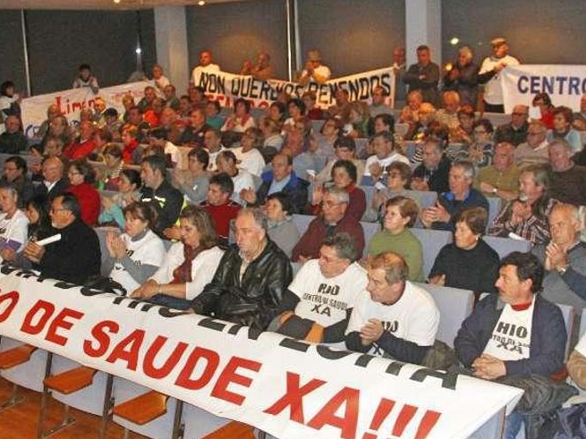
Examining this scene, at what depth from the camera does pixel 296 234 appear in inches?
241

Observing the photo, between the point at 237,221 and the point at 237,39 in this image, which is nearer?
the point at 237,221

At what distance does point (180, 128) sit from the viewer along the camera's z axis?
10974mm

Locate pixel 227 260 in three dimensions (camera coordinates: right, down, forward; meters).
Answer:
(-0.39, 0.25, 5.13)

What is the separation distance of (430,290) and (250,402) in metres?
1.21

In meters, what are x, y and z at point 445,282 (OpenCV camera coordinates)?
(0.90, 0.37, 5.11)

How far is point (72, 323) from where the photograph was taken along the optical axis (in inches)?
191

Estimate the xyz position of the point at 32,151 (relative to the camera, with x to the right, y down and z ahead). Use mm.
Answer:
(-3080, -805, 10128)

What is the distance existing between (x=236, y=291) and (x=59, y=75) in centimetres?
1136

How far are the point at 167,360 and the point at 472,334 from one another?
4.99 ft

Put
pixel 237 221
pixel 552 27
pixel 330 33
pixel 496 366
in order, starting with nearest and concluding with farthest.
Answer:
1. pixel 496 366
2. pixel 237 221
3. pixel 552 27
4. pixel 330 33

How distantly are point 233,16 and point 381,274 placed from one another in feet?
37.8

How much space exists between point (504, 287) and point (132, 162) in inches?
260

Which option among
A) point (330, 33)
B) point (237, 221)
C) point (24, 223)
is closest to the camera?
point (237, 221)

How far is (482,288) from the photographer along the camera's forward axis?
500 cm

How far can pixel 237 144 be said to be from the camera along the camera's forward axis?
9.73 metres

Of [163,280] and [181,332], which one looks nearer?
[181,332]

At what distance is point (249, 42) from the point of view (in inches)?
584

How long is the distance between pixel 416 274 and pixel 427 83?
656cm

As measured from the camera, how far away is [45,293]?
5088 millimetres

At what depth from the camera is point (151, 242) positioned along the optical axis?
562cm

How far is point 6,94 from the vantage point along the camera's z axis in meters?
13.4

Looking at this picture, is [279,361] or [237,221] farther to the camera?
[237,221]
